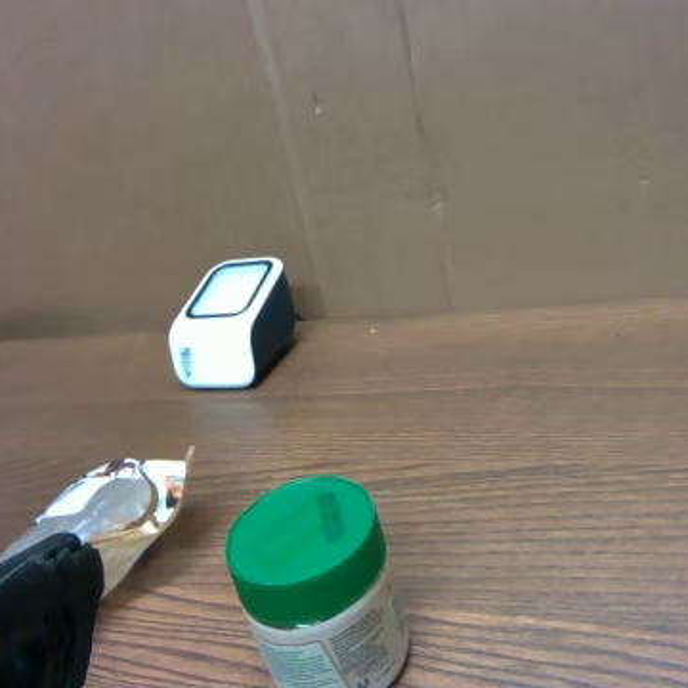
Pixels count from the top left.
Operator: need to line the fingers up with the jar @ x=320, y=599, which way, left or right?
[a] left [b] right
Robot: a
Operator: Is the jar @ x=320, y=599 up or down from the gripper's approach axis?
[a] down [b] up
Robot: a
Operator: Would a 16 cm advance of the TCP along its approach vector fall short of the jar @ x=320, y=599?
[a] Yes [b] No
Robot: b
